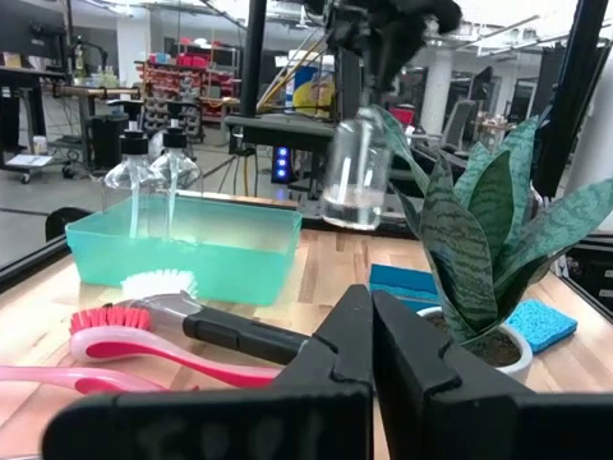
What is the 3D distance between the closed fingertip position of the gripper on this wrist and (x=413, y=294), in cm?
44.4

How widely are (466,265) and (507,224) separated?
0.136 ft

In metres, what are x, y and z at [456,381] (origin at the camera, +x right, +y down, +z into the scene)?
(0.022, 0.022, 0.059)

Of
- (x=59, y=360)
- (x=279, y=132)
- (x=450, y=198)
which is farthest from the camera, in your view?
(x=279, y=132)

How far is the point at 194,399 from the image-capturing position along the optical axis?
3.6cm

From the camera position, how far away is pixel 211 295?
489mm

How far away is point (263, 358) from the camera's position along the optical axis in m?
0.39

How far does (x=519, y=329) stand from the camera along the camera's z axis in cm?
45.1

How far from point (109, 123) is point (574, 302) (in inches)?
153.77

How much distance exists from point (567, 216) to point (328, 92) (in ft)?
2.83

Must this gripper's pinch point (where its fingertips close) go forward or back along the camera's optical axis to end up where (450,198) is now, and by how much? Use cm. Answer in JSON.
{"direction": "forward", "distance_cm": 16.1}

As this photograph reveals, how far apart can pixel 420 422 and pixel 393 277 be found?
50.6 centimetres

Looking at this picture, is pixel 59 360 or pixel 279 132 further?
pixel 279 132

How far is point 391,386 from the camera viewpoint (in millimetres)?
80

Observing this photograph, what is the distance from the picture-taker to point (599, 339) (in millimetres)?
483

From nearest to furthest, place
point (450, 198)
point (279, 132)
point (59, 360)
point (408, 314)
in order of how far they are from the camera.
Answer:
1. point (408, 314)
2. point (450, 198)
3. point (59, 360)
4. point (279, 132)

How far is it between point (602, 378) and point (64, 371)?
501mm

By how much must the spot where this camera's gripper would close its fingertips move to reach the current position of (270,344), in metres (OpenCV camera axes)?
(-0.050, 0.081, 0.260)

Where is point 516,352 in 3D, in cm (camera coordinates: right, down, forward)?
(16.7, 9.7, 31.4)

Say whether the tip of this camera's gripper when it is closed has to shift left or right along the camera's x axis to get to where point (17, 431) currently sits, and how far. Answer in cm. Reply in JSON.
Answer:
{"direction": "left", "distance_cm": 21.6}

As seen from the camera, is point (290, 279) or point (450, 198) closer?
point (450, 198)

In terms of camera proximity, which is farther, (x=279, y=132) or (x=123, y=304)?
(x=279, y=132)

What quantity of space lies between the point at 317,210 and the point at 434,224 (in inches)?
20.53

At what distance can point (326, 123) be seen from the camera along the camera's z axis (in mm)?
975

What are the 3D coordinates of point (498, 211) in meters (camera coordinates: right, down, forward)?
(0.137, -0.013, 0.285)

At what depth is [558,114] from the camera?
636 millimetres

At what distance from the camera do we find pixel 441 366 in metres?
0.06
